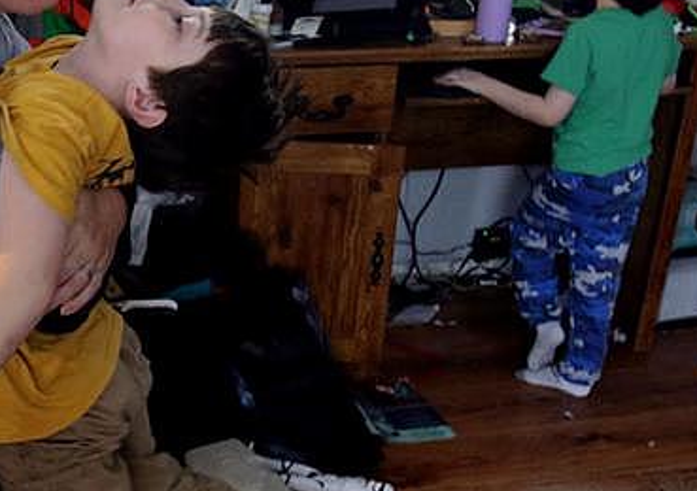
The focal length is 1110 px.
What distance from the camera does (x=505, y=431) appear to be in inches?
99.2

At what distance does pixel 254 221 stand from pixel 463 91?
1.90 feet

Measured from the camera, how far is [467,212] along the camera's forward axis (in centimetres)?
332

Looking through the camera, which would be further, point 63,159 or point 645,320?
point 645,320

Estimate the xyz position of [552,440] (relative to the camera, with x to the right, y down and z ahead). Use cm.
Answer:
(44, 43, 250)

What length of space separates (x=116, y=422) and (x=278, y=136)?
45 cm

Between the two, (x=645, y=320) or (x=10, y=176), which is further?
(x=645, y=320)

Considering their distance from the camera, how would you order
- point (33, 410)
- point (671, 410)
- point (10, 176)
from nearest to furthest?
point (10, 176) → point (33, 410) → point (671, 410)

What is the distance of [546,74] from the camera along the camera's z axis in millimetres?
2483

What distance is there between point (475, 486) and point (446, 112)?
1060 mm

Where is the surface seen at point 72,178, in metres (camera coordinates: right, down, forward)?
(-0.29, -0.07, 1.15)

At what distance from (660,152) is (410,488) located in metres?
1.12

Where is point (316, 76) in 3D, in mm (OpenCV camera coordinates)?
(-72, -366, 2421)

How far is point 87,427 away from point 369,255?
116 cm

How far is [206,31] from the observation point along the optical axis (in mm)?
1337

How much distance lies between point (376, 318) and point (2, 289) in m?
1.56

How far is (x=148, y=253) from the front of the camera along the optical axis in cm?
240

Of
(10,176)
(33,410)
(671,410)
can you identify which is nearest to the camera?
(10,176)

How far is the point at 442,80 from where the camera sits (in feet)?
8.30

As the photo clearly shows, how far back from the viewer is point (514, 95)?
8.19ft

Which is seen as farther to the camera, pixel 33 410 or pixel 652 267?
pixel 652 267

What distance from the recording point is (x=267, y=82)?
1362 millimetres

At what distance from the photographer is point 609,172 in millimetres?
2564
